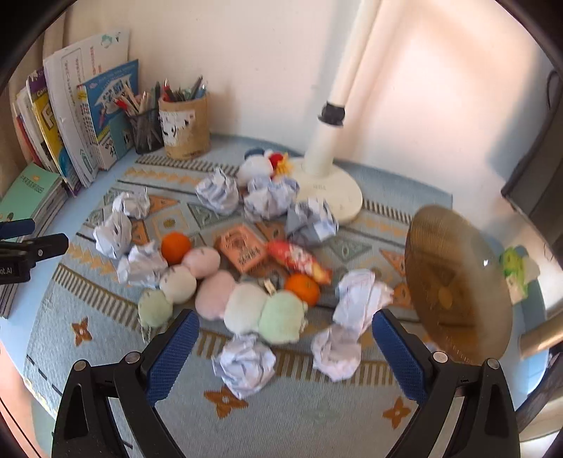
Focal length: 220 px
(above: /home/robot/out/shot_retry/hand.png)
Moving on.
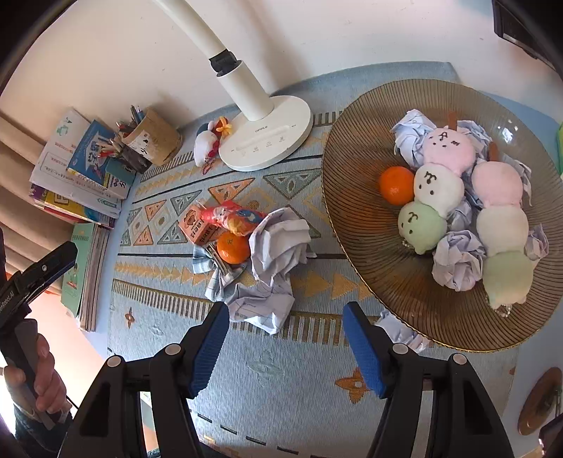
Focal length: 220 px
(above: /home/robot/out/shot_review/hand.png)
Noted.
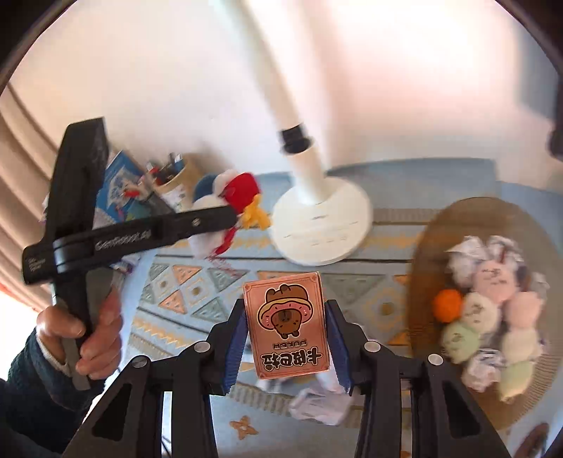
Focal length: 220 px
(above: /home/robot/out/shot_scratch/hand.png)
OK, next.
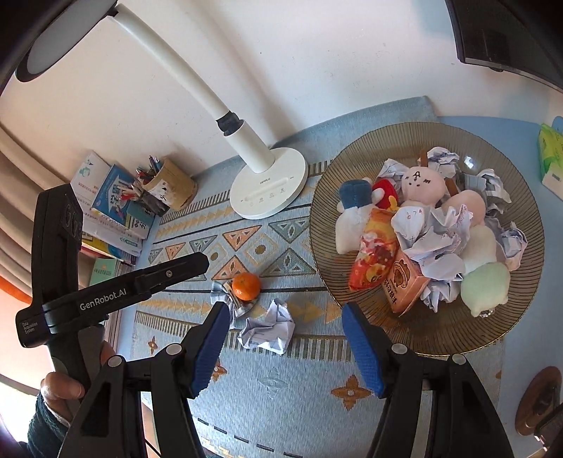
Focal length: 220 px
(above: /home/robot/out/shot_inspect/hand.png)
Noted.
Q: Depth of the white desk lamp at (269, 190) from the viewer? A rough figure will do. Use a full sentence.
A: From the lens, the white desk lamp at (269, 190) is about 0.36 m away.
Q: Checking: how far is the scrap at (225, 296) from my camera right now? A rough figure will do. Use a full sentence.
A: The distance between the lens and the scrap at (225, 296) is 0.31 m.
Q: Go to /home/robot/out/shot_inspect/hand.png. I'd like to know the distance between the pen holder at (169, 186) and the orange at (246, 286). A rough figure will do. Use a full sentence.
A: Between the pen holder at (169, 186) and the orange at (246, 286), the distance is 0.33 m.
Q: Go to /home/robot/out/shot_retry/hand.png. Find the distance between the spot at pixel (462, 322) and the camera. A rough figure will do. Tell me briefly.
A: The spot at pixel (462, 322) sits 0.25 m from the camera.
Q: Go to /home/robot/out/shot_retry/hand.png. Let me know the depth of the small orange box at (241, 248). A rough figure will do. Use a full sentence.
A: The range from the camera to the small orange box at (241, 248) is 0.24 m.
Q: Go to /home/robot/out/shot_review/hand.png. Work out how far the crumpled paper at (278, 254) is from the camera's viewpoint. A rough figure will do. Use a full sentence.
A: Along the camera's viewing axis, the crumpled paper at (278, 254) is 0.18 m out.
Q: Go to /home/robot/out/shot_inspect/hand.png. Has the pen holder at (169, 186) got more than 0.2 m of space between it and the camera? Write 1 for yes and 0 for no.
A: 1
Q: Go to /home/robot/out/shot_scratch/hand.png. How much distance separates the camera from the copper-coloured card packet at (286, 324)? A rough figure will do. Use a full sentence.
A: The image puts the copper-coloured card packet at (286, 324) at a depth of 0.11 m.
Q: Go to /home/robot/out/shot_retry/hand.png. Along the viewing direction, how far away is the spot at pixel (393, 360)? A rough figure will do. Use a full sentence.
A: Along the camera's viewing axis, the spot at pixel (393, 360) is 0.08 m out.
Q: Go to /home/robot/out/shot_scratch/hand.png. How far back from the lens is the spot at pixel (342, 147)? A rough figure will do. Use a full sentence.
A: The spot at pixel (342, 147) lies at roughly 0.31 m from the camera.
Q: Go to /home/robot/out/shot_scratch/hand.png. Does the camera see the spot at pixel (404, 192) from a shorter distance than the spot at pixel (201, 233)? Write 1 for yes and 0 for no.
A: 0
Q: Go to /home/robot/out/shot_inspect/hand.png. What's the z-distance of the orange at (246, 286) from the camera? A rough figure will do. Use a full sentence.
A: Relative to the camera, the orange at (246, 286) sits at a depth of 0.28 m.
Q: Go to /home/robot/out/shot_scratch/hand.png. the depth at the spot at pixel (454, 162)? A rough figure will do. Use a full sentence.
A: The camera sees the spot at pixel (454, 162) at a depth of 0.25 m.
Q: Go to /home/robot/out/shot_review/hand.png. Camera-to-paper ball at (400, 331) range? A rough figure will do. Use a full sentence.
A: The estimated depth of the paper ball at (400, 331) from the camera is 0.14 m.
